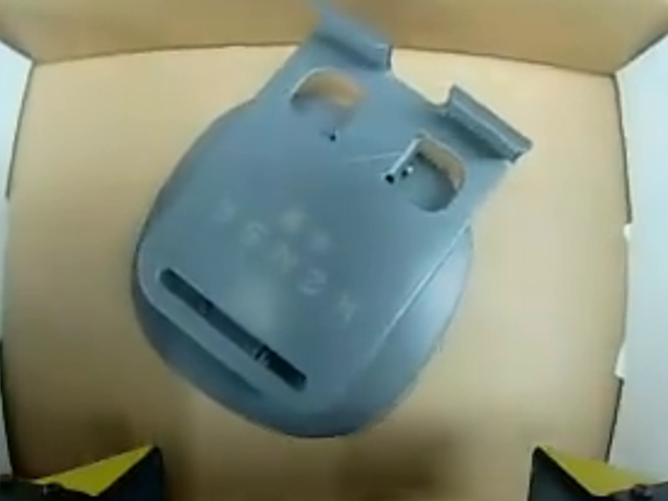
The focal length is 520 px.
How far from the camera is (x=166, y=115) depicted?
0.464 ft

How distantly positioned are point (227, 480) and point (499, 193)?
11.1 centimetres

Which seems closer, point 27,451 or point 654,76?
point 654,76

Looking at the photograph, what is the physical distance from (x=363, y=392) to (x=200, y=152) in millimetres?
75

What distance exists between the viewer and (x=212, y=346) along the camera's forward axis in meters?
0.123

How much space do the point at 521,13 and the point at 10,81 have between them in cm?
15.5

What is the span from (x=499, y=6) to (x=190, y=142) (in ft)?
0.301

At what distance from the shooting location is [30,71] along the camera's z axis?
5.77 inches

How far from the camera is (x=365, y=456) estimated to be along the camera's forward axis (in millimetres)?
133

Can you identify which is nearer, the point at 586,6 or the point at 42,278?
the point at 586,6

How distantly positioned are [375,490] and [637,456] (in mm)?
76

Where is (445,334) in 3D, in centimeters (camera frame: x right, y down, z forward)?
(3.0, 2.2, 13.3)

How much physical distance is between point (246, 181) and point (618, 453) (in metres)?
0.130

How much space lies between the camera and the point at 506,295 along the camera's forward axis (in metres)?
0.134

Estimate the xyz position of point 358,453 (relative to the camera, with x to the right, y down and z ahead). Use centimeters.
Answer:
(0.7, 5.6, 13.3)

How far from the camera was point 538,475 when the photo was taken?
9.9 cm

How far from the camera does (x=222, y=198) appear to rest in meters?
0.124

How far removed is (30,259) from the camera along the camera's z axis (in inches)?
5.53

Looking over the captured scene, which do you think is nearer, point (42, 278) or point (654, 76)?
point (654, 76)

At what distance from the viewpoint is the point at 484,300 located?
134 mm

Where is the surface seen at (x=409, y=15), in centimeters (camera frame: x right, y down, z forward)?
(2.0, -6.3, 12.5)
